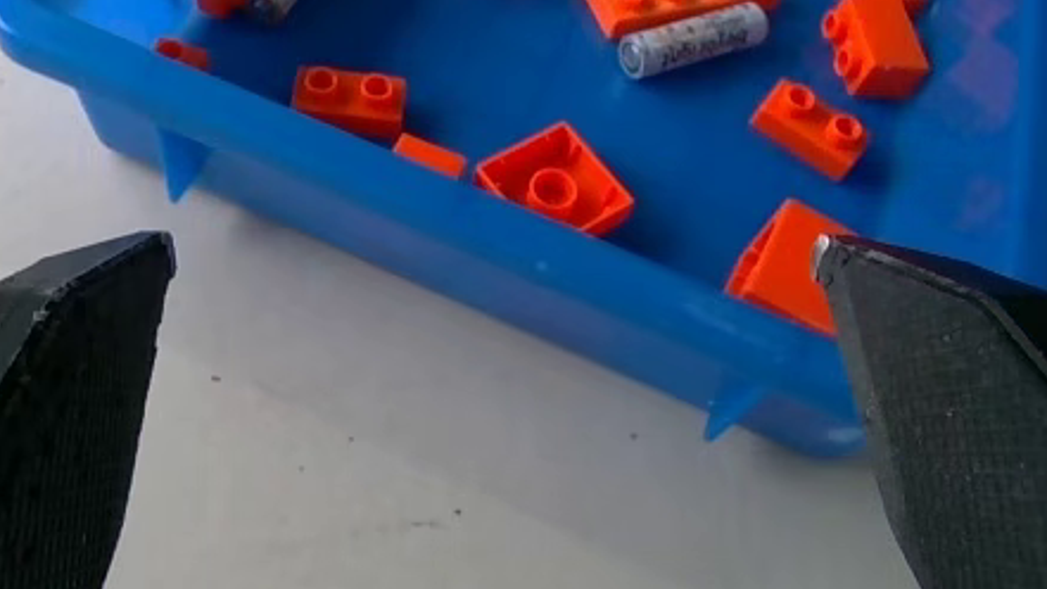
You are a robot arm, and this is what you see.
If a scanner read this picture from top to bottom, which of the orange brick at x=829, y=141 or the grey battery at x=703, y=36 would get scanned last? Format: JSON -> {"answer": "the orange brick"}
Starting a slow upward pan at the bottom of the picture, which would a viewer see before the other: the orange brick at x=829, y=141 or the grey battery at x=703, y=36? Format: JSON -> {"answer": "the orange brick"}
